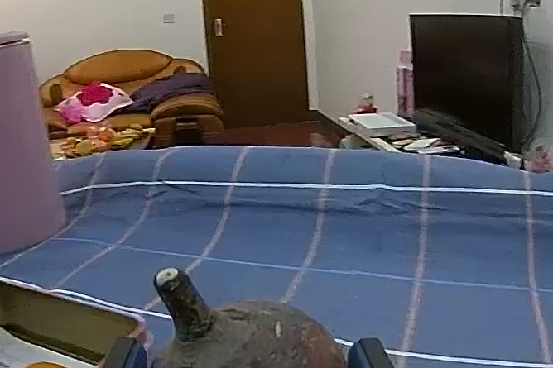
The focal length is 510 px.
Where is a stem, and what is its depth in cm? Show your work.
Pixel: (184, 305)
Endpoints: (171, 268), (199, 339)
Span in pixels = √((199 - 171)² + (339 - 268)²) = 76 px
Physical span ≈ 1.6 cm
Distance from the camera = focal length · physical span / span in pixels = 510 · 1.6 / 76 = 10.7 cm
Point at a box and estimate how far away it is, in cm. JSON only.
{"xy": [64, 311], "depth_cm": 29.2}
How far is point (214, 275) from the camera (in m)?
0.398
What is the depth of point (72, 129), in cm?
325.0
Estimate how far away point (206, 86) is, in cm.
370.0
